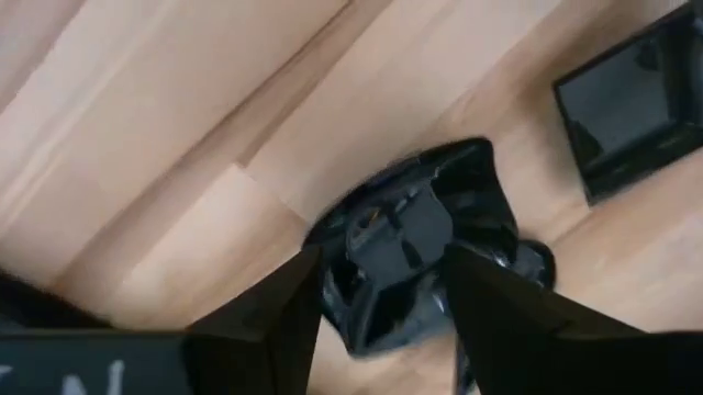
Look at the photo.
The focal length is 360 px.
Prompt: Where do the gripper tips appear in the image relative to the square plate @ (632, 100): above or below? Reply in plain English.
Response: In the image, the gripper tips are below the square plate @ (632, 100).

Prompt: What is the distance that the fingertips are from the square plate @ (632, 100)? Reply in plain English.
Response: Measured at the fingertips, my distance to the square plate @ (632, 100) is 0.123 metres.

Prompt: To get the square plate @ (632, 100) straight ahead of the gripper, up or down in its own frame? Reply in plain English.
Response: In the gripper's own frame, pointing straight at the square plate @ (632, 100) requires the gripper to move up.

